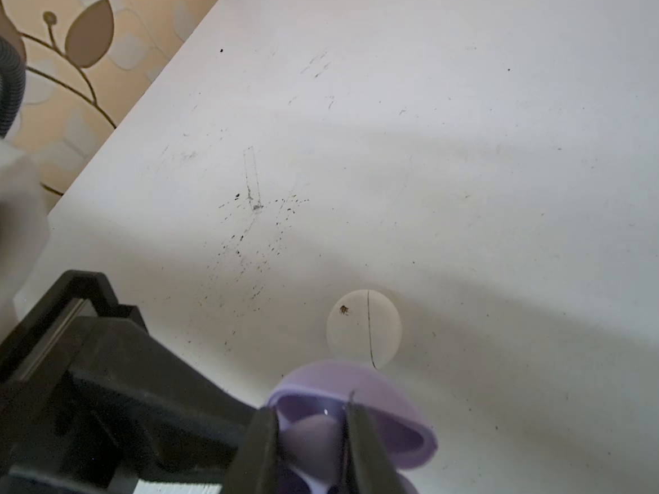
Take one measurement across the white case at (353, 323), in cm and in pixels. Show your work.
Real size ≈ 4.8 cm
Opposite edges: (328, 316), (401, 337)
Apparent size = √((401 - 328)² + (337 - 316)²) = 76 px
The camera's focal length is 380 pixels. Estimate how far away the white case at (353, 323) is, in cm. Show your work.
Distance from the camera = focal length × real size / apparent size = 380 × 4.8 / 76 = 24.0 cm
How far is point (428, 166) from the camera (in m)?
0.309
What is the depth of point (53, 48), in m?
0.556
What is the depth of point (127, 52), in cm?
63.8
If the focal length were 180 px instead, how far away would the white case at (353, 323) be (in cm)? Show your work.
Distance from the camera = focal length × real size / apparent size = 180 × 4.8 / 76 = 11.4 cm
